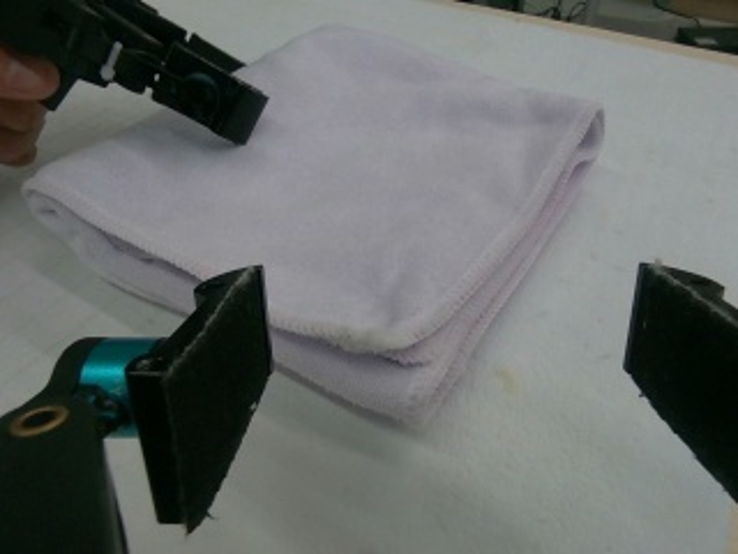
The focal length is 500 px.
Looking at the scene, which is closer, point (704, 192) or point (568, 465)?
point (568, 465)

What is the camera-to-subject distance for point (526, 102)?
226 millimetres

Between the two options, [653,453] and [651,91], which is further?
[651,91]

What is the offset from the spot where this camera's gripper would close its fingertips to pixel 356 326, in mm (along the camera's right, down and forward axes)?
(-18, 8, 33)

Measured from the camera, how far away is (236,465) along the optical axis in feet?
0.504

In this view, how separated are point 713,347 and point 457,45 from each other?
33.9 cm

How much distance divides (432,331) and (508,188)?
0.082 metres

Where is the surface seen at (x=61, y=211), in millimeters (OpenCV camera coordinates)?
(-115, -25, 193)

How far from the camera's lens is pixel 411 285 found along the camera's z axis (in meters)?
0.161

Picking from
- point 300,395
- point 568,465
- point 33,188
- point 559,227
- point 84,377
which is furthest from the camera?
point 559,227

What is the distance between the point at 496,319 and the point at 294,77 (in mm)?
153

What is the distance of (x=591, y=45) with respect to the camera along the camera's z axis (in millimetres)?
355

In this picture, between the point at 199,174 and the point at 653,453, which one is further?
the point at 199,174

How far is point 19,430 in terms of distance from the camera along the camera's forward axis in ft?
0.199

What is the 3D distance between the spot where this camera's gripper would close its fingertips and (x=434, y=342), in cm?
3.9

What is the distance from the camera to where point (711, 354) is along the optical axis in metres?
0.076

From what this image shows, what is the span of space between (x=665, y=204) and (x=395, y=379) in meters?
0.169

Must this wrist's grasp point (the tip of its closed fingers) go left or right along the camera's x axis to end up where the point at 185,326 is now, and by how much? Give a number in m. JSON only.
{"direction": "left", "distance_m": 0.043}

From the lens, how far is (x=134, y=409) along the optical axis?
0.068 metres

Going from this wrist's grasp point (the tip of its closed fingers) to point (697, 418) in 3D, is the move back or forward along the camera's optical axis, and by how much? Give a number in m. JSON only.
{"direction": "back", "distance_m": 0.032}

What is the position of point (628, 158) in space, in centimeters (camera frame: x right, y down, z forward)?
(13.6, -6.2, 25.5)

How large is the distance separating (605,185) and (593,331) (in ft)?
0.308

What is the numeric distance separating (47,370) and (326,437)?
4.07 inches

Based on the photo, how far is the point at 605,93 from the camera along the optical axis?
304 mm

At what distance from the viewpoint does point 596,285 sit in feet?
0.641

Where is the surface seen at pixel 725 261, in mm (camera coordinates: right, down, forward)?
(150, -6, 202)

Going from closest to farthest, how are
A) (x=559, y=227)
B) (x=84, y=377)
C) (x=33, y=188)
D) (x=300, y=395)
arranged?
(x=84, y=377) < (x=300, y=395) < (x=33, y=188) < (x=559, y=227)
